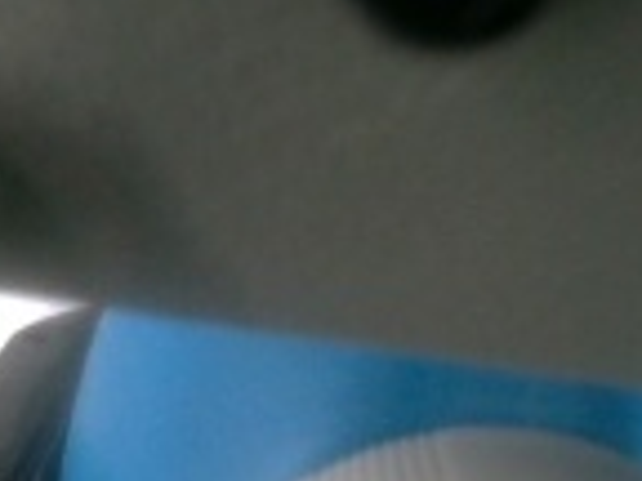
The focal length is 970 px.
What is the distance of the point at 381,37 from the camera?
1.35 inches

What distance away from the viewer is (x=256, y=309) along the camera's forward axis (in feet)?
0.15

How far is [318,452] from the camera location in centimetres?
8.2

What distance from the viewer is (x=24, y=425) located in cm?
9.9

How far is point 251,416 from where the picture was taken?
0.09 meters

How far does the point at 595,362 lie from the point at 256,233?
0.82 inches

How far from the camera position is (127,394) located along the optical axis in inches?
3.60

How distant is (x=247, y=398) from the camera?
0.09 meters

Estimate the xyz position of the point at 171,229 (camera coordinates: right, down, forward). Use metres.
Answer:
(-0.006, 0.000, 0.040)

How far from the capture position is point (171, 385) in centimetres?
8.8

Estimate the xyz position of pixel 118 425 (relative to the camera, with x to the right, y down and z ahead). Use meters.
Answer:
(-0.020, 0.018, 0.092)

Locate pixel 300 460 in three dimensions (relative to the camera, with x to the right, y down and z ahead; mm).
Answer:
(-2, 19, 82)

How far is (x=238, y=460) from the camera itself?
3.31 inches
